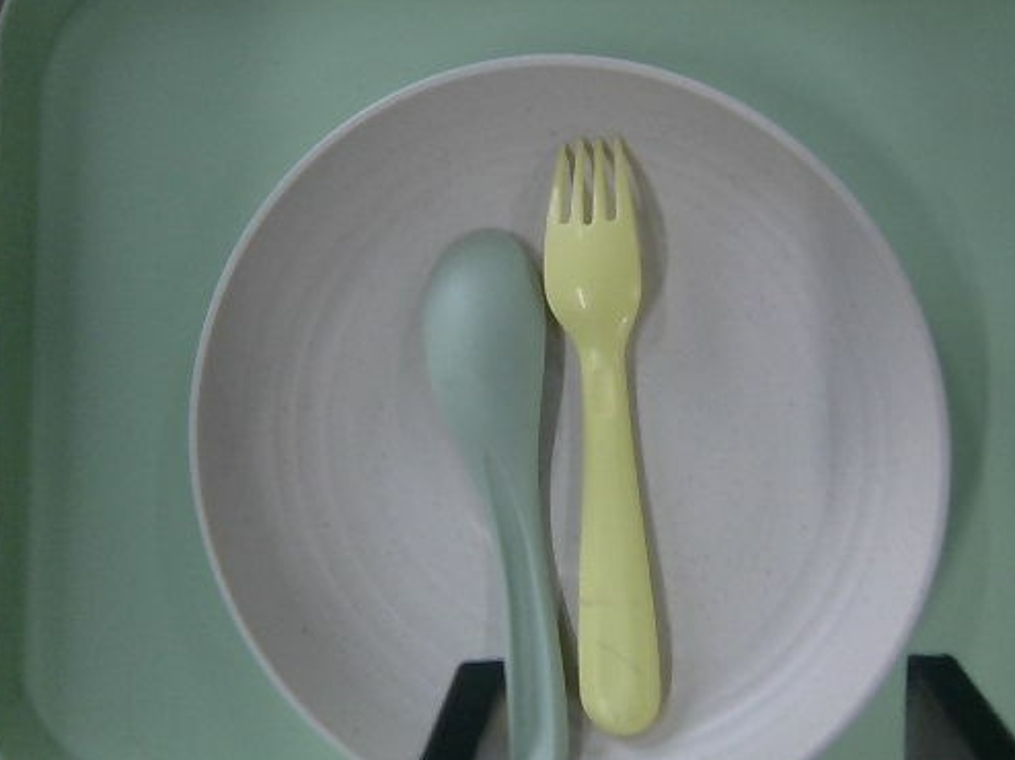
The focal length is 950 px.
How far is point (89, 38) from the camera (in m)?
0.291
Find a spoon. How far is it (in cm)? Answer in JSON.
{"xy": [485, 311], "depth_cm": 25.6}
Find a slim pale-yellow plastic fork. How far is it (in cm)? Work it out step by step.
Location: (594, 266)
Edges: (586, 140), (615, 731)
Apparent size = √((615 - 586)² + (731 - 140)²) = 592 px
True size ≈ 15.8 cm
Depth = focal length × true size / apparent size = 950 × 15.8 / 592 = 25.4 cm
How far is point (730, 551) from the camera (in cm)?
26.0
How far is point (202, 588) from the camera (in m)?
0.291
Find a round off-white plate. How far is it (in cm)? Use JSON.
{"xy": [785, 372], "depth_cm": 25.6}
